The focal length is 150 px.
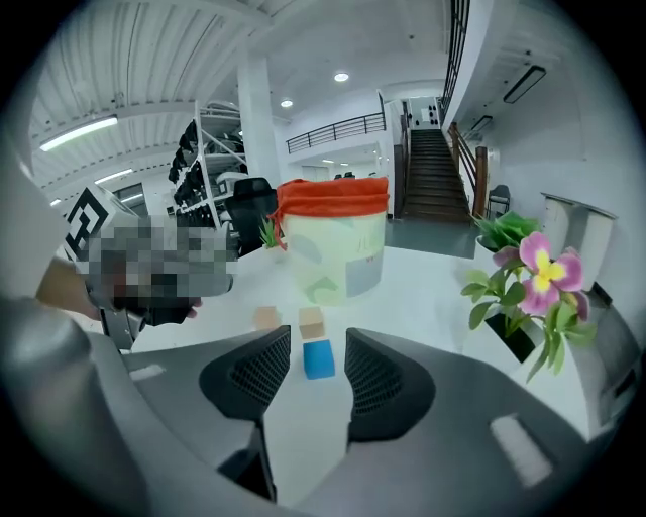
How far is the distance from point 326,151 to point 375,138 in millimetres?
1886

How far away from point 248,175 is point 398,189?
2.25m

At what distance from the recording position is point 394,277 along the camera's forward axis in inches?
11.42

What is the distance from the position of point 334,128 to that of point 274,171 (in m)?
5.24

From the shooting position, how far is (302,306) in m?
0.25

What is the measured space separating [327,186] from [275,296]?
0.22m

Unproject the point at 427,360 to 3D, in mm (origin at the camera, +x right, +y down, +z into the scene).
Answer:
(45, 45, 49)

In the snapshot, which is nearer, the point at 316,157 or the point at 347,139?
the point at 347,139

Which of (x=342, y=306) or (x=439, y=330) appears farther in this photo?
(x=342, y=306)

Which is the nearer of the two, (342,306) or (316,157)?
(342,306)

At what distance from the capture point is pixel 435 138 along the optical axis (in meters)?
3.04

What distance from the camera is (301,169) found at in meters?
5.57

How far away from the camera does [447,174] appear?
95.58 inches

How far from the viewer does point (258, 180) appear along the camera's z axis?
4.099 feet

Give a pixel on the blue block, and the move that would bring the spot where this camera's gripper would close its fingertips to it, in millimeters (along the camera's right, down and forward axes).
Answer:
(318, 359), offset (4, 54, 30)

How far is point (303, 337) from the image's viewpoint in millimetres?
186

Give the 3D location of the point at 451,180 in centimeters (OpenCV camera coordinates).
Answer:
(261.6, -148.8, 233.3)

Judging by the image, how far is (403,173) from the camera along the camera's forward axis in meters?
2.22
